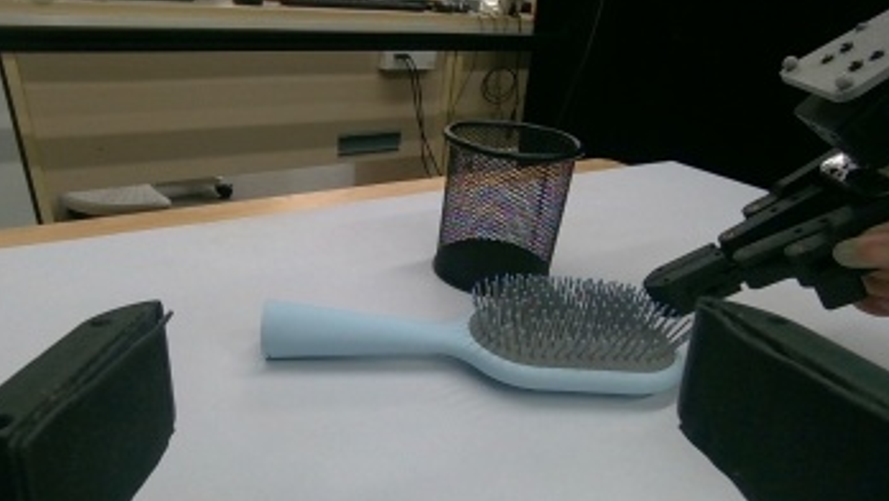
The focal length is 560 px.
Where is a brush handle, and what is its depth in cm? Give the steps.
Pixel: (307, 331)
Edges: (261, 329), (448, 329)
Size in pixels = 448 - 261 = 187 px
True size ~ 9.8 cm
Depth = focal length * true size / size in pixels = 560 * 9.8 / 187 = 29.3 cm
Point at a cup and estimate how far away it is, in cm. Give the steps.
Pixel: (509, 157)
Edges: (444, 202), (562, 212)
Size in pixels = sqrt((562 - 444)**2 + (212 - 202)**2) = 118 px
True size ~ 7.5 cm
Depth = focal length * true size / size in pixels = 560 * 7.5 / 118 = 35.6 cm
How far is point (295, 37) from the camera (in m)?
1.148
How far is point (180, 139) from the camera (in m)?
1.427
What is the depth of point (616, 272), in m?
0.416
